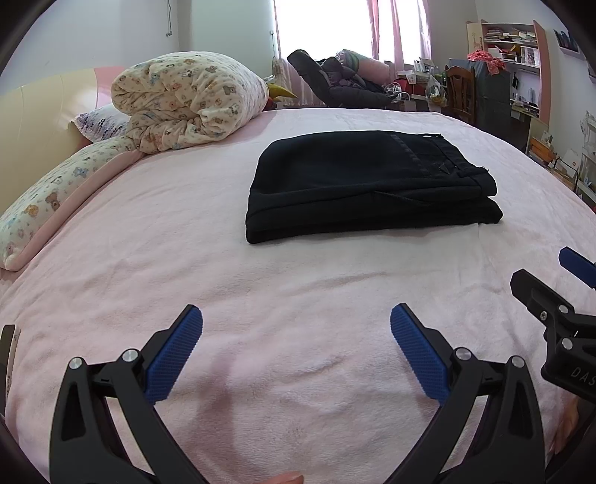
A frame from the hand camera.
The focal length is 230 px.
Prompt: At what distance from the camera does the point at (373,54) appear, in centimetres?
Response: 156.8 centimetres

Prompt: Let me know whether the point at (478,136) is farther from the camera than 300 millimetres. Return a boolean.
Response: true

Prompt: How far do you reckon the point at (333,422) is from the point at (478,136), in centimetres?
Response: 104.8 centimetres

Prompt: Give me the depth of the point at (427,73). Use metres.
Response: 1.441 metres

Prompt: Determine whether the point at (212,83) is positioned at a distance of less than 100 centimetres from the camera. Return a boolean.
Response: true

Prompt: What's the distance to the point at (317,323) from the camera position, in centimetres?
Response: 13.8 centimetres

